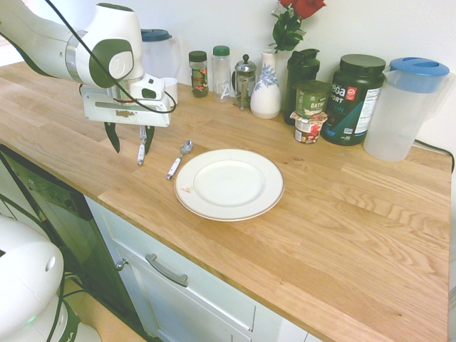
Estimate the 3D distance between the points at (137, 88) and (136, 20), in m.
0.131
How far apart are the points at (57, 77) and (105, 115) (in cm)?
15.2
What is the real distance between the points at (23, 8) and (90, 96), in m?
0.213
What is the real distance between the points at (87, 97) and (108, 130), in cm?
9.5
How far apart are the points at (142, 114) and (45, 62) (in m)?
0.215
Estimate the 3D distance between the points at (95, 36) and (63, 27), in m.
0.069
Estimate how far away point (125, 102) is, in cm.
63.1
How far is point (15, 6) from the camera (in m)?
0.424
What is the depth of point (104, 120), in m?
0.674
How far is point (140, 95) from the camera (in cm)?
61.6
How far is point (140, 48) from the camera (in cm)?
57.6
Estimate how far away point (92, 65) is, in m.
0.474
